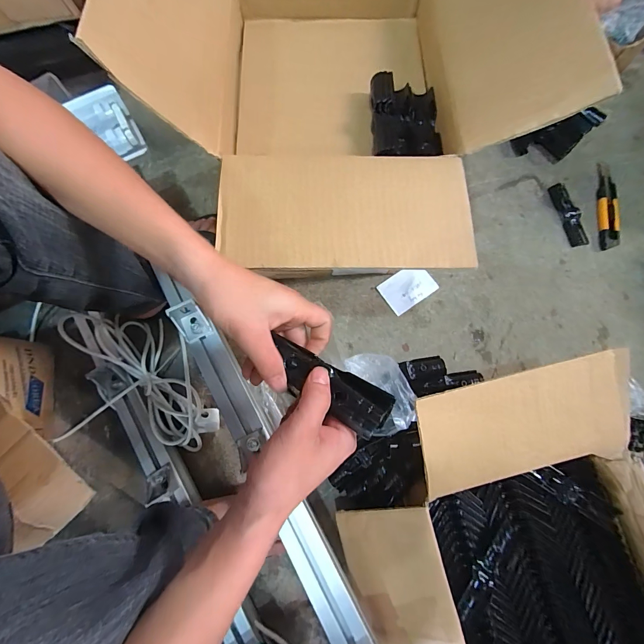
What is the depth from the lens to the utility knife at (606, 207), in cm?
64.9
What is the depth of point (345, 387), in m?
0.285
